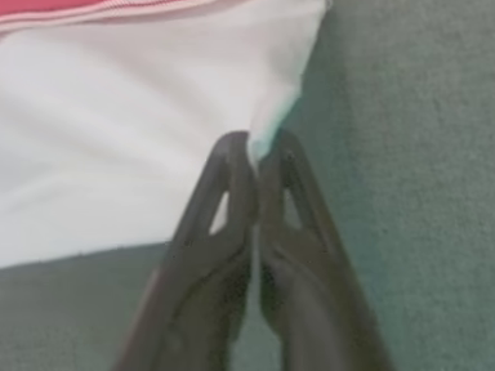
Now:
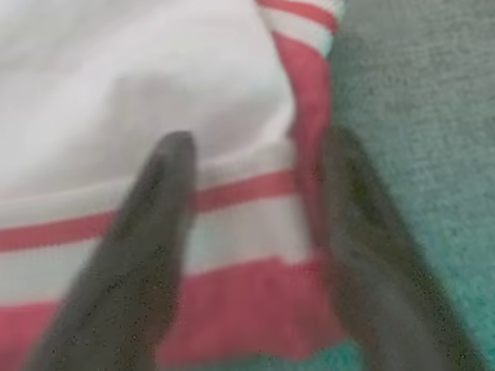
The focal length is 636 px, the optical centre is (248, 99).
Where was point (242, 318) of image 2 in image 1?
out of view
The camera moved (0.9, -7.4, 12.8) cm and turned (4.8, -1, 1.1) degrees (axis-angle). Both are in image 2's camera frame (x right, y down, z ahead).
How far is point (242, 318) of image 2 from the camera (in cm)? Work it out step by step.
Same point in image 1: out of view, so can't triangulate
Depth ≈ 9.5 cm
